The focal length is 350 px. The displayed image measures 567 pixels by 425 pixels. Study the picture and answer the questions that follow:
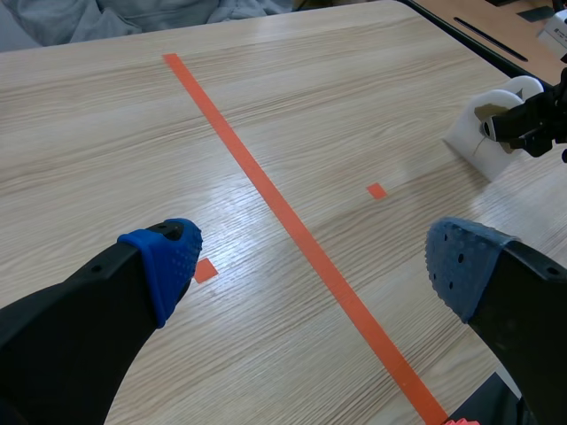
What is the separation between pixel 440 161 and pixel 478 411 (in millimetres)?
297

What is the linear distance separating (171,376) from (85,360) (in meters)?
0.213

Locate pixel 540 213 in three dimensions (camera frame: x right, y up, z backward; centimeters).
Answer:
(32.0, 0.8, -43.3)

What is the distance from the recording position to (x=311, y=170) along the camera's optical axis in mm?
410

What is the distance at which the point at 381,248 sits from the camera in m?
0.362

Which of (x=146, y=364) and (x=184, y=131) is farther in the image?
(x=184, y=131)

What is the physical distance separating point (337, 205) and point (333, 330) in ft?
0.458

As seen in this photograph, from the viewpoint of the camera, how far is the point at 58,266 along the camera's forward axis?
0.969 ft

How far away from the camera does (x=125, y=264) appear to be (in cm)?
8.5

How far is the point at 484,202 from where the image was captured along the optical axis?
0.428 metres

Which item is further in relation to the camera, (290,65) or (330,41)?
(330,41)

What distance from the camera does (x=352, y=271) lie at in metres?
0.341

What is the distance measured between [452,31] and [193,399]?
2.548 feet

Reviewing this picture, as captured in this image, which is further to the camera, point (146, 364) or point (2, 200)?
point (2, 200)

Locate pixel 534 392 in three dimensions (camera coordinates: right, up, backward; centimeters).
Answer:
(5.8, -4.1, -8.1)

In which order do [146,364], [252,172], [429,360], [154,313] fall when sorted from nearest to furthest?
[154,313]
[146,364]
[429,360]
[252,172]

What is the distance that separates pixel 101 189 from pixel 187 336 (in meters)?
0.177

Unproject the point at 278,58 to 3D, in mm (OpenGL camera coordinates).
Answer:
(-12, 249, -534)

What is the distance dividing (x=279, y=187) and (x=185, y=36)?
1.034 feet

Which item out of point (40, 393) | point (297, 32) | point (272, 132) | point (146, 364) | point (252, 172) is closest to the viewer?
point (40, 393)

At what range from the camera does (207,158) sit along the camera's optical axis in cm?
39.3

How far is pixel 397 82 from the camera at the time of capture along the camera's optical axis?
0.552 metres

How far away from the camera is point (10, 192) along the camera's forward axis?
327mm
